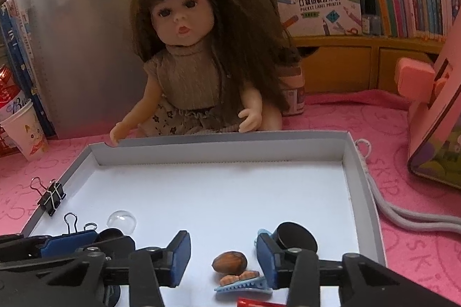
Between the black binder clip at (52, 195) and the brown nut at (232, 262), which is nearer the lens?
brown nut
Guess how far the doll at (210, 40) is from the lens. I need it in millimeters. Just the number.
259
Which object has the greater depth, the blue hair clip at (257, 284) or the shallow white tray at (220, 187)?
shallow white tray
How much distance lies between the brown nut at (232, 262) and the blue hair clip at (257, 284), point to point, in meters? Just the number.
0.024
